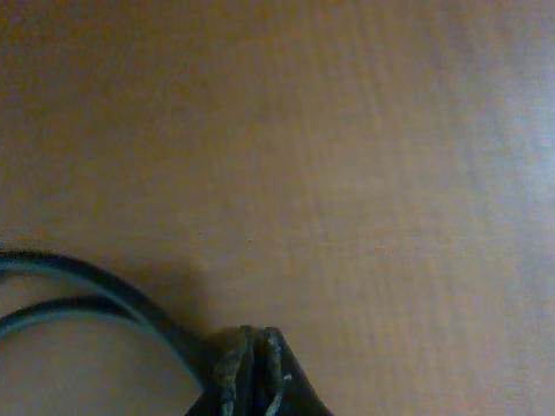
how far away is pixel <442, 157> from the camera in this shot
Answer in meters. 0.091
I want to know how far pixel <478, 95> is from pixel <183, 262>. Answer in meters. 0.087
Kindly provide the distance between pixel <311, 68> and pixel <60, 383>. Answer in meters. 0.123
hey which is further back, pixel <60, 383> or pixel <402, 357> pixel <60, 383>
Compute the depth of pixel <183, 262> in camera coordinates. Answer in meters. 0.106
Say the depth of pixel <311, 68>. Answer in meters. 0.100
